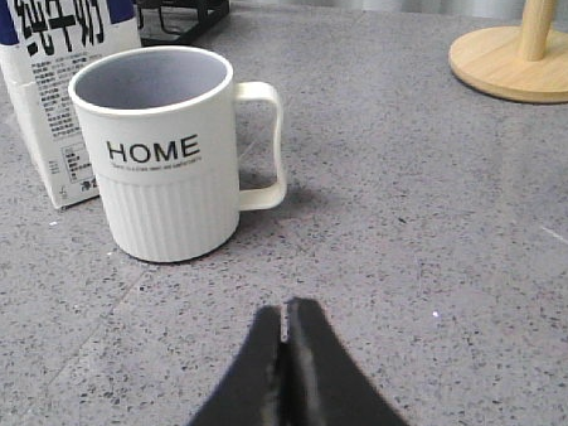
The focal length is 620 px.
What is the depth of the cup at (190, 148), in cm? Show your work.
True span ≈ 11.5 cm
Opposite edges: (160, 47), (219, 245)
Span in the image = sqrt((219 - 160)^2 + (245 - 47)^2) = 207 px
Distance from the camera = focal length * true span / span in the image = 620 * 11.5 / 207 = 34.4 cm
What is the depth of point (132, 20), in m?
0.37
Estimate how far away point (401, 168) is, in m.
0.41
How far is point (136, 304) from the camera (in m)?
0.32
